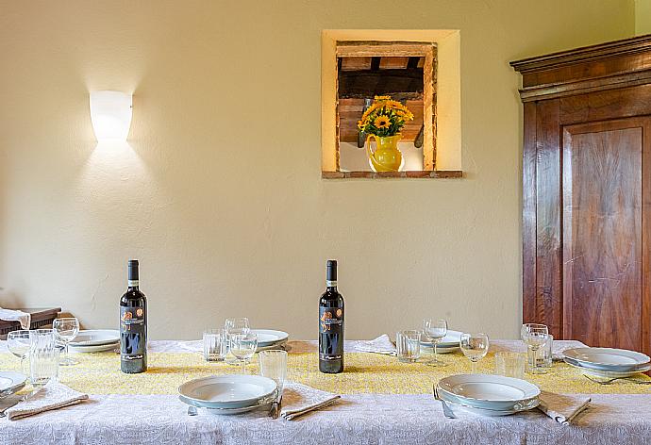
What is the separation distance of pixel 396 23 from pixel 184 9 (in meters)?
1.01

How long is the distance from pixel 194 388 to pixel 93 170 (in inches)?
76.7

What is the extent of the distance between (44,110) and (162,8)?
29.5 inches

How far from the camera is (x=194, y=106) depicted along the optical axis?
10.2 ft

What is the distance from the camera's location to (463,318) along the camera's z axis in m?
3.11

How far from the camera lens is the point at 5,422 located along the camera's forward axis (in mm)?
1334

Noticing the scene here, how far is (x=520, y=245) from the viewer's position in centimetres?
311

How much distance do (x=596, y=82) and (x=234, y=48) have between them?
1.66 metres

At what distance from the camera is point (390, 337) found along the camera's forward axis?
9.90 ft

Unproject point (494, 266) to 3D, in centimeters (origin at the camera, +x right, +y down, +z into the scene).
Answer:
(81, 21, 312)

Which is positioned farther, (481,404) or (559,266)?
(559,266)

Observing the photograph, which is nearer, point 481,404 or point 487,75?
point 481,404

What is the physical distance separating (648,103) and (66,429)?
8.32 feet

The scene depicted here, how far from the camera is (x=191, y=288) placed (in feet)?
10.3

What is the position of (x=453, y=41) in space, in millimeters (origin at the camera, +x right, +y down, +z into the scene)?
(621, -878, 3178)

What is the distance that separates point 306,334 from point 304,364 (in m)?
1.25

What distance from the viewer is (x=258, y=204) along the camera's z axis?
10.2 ft

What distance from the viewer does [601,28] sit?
311 cm

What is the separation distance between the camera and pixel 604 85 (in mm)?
2855

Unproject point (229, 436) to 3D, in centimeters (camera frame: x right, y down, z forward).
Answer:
(-19, 43, 132)

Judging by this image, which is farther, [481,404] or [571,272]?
[571,272]
